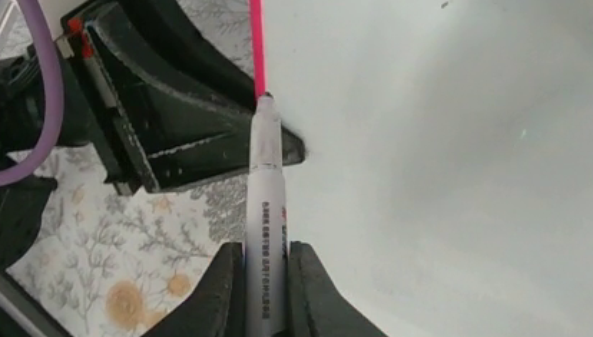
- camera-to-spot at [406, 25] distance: 9.6 in
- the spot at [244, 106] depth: 12.2 in
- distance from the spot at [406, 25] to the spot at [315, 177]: 4.3 in
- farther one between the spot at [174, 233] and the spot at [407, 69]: The spot at [174, 233]
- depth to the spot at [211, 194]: 19.3 in
